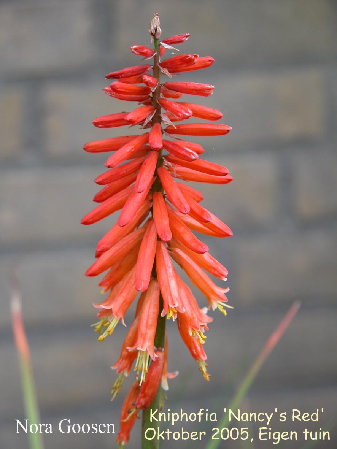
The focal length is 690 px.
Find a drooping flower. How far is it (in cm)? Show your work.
Location: (166, 228)
Edges: (126, 441), (157, 14)
Apparent size = √((157 - 126)² + (441 - 14)²) = 428 px
Real size ≈ 17.0 cm
Distance = focal length · real size / apparent size = 690 · 17.0 / 428 = 27.4 cm
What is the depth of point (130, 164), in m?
0.28
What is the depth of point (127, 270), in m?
0.29
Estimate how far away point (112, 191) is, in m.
0.28
